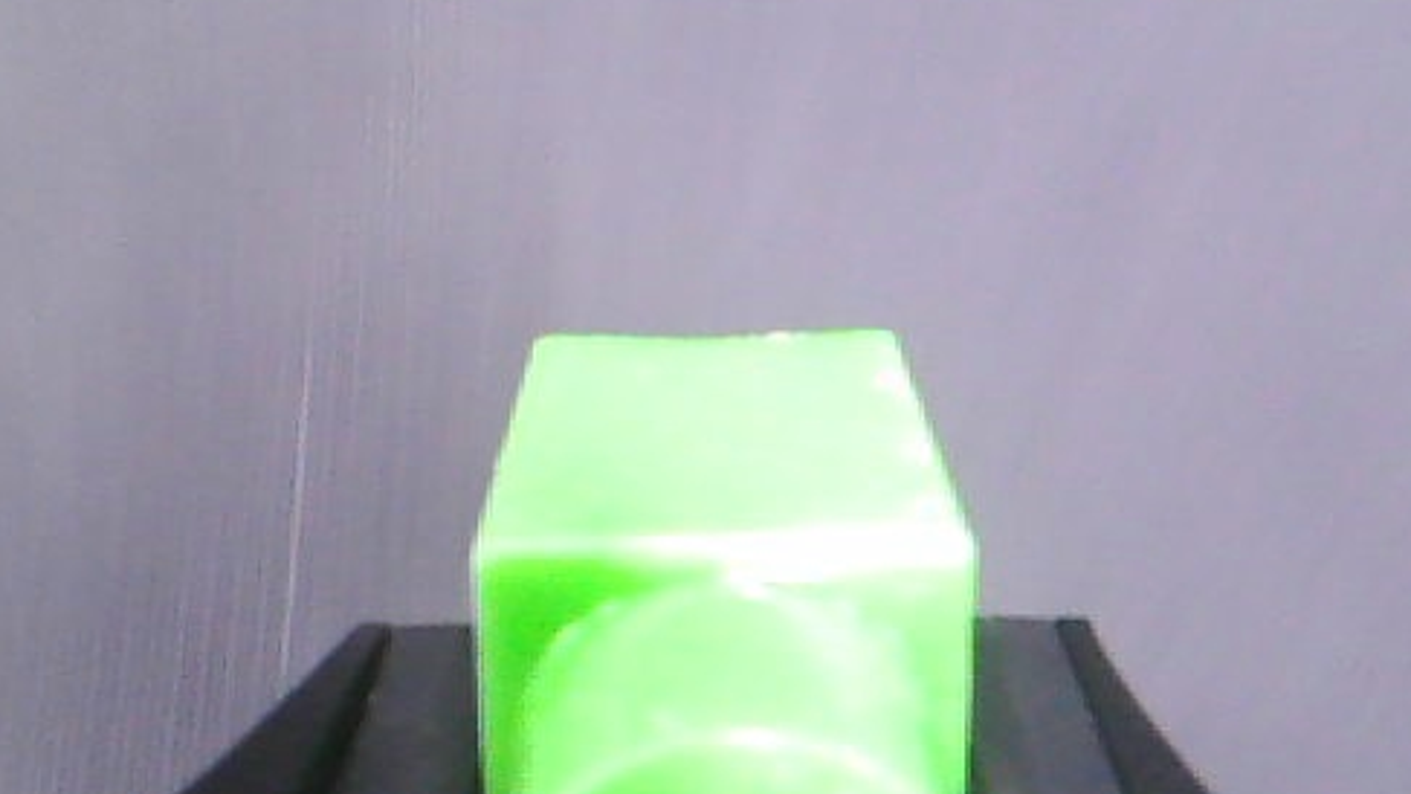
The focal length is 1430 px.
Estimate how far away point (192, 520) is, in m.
0.279
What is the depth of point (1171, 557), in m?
0.280
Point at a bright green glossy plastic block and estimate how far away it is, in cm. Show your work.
Pixel: (725, 549)
Edges: (483, 709), (966, 695)
Size in the image = √((966 - 483)² + (709 - 695)²) = 483 px
Real size ≈ 3.1 cm
Distance from the camera = focal length × real size / size in the image = 1430 × 3.1 / 483 = 9.2 cm
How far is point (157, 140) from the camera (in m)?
0.314
